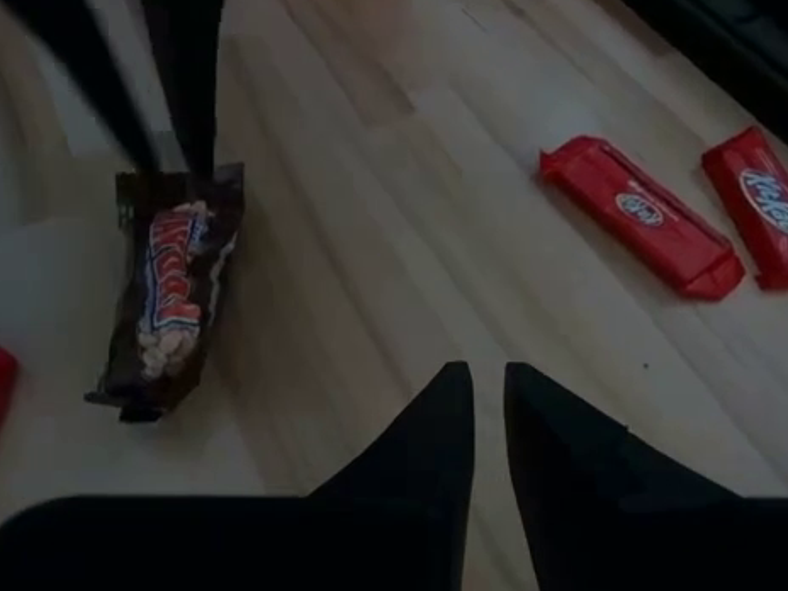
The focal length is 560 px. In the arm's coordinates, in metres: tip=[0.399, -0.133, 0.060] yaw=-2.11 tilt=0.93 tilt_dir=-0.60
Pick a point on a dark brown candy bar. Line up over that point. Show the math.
Dark brown candy bar: at (180, 211)
Spot straight below the gripper: (455, 475)
Error right in the picture ≈ -0.090 m
Error up in the picture ≈ 0.070 m
Picture right, in the arm's axes = (cos(yaw), sin(yaw)) = (cos(-2.11), sin(-2.11)) = (-0.513, -0.858)
Picture up, in the arm's axes = (-sin(yaw), cos(yaw)) = (0.858, -0.513)
Move = error right · picture right + error up · picture up = -0.090 · (-0.513, -0.858) + 0.070 · (0.858, -0.513) = (0.106, 0.041) m
New position = tip + move = (0.399, -0.133) + (0.106, 0.041) = (0.505, -0.092) m
Length of the move = √(0.106² + 0.041²) = 0.114 m
Lined up before the move (within 0.02 m)? 0.114 ≥ 0.02, so no
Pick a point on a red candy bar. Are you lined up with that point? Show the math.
Red candy bar: at (685, 252)
Spot straight below the gripper: (455, 475)
Error right in the picture ≈ 0.088 m
Error up in the picture ≈ 0.084 m
Picture right, in the arm's axes = (cos(yaw), sin(yaw)) = (cos(-2.11), sin(-2.11)) = (-0.513, -0.858)
Picture up, in the arm's axes = (-sin(yaw), cos(yaw)) = (0.858, -0.513)
Move = error right · picture right + error up · picture up = 0.088 · (-0.513, -0.858) + 0.084 · (0.858, -0.513) = (0.027, -0.119) m
New position = tip + move = (0.399, -0.133) + (0.027, -0.119) = (0.426, -0.252) m
Length of the move = √(0.027² + (-0.119)²) = 0.122 m
Lined up (within 0.02 m)? 0.122 ≥ 0.02, so no
